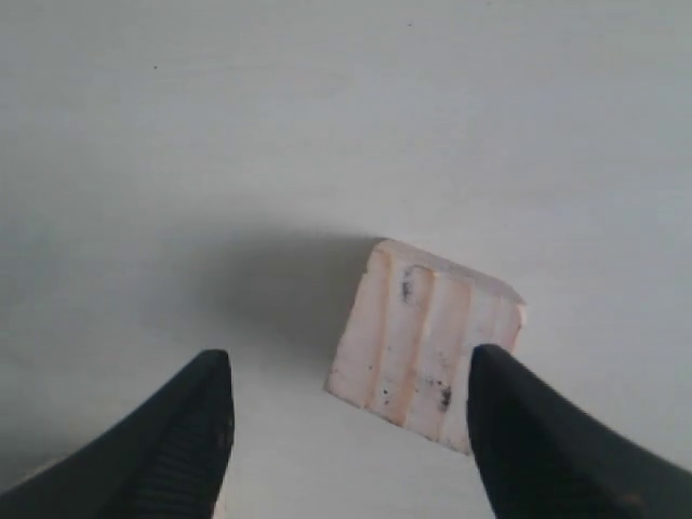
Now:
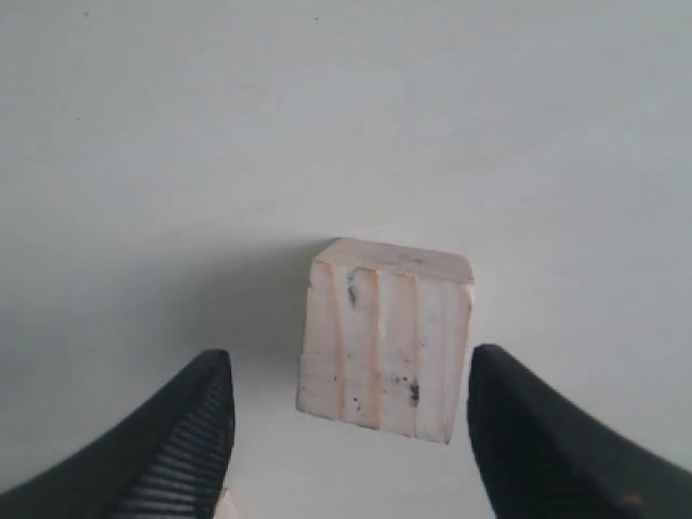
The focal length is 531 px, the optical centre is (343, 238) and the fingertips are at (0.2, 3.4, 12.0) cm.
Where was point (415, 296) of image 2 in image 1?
[468, 304]
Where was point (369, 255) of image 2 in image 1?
[423, 258]
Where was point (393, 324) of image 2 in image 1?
[439, 327]
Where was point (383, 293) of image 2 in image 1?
[436, 295]
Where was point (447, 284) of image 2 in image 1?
[501, 299]
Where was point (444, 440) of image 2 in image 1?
[465, 451]
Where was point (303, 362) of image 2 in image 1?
[341, 345]
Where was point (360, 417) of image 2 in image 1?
[386, 411]
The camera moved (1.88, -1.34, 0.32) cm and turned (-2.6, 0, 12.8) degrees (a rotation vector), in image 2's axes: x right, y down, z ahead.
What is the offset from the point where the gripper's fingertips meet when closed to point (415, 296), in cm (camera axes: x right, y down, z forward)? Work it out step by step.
Same point in image 1: (468, 304)
Lens distortion: small
Corrected for the turn = (468, 304) rotated by (2.6, 0, -12.8) degrees = (476, 251)
Disparity in x = 476 - 415 = 61 px
Pixels from centre = 476 - 343 = 133 px
Depth = (focal length * move right - pixels from centre * move ahead) / disparity = (531 * 1.88 - 133 * 0.32) / 61 = (998.28 - 42.56) / 61 = 955.72 / 61 = 15.7 cm
Right of the camera = (x - centre x) * depth / focal length = (415 - 343) * 15.7 / 531 = 2.1 cm
Down from the camera = (y - centre y) * depth / focal length = (296 - 238) * 15.7 / 531 = 1.7 cm
From the fingertips = (right, down, depth) - fingertips = (2.1, 1.7, 15.7) - (0.2, 3.4, 12.0) = (1.9, -1.7, 3.7) cm
Between the fingers? no
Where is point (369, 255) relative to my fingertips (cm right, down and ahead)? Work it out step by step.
Same point in image 1: (423, 258)
Lens distortion: small
Corrected for the turn = (423, 258) rotated by (2.6, 0, -12.8) degrees = (423, 216)
Disparity in x = 423 - 369 = 54 px
Pixels from centre = 423 - 343 = 80 px
Depth = (focal length * move right - pixels from centre * move ahead) / disparity = (531 * 1.88 - 80 * 0.32) / 54 = (998.28 - 25.6) / 54 = 972.68 / 54 = 18.0 cm
Right of the camera = (x - centre x) * depth / focal length = (369 - 343) * 18.0 / 531 = 0.9 cm
Down from the camera = (y - centre y) * depth / focal length = (255 - 238) * 18.0 / 531 = 0.6 cm
From the fingertips = (right, down, depth) - fingertips = (0.9, 0.6, 18.0) - (0.2, 3.4, 12.0) = (0.7, -2.8, 6.0) cm
Between the fingers? no
